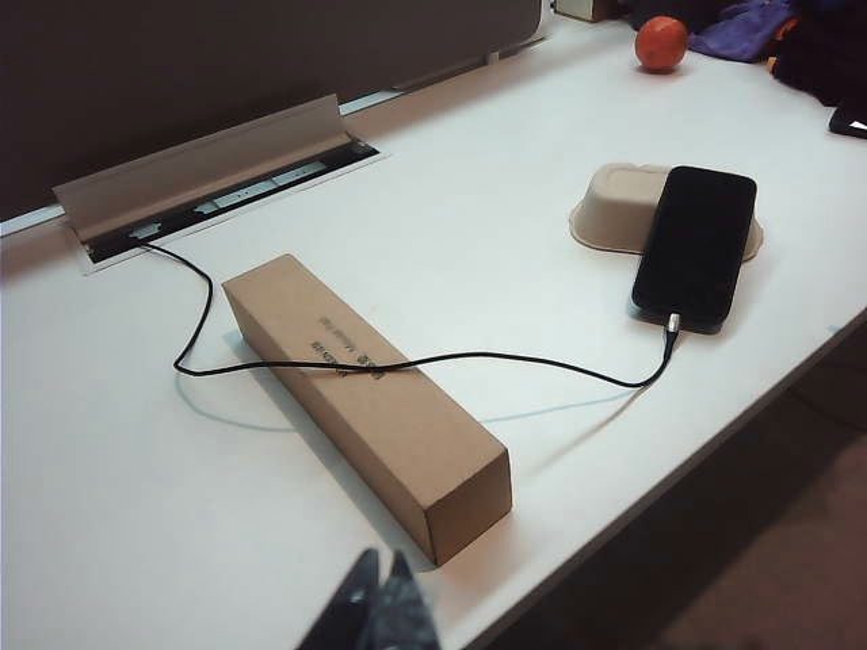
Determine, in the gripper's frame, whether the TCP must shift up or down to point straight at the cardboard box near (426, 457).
down
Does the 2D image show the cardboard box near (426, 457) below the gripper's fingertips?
no
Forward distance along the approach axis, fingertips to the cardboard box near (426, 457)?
around 226mm
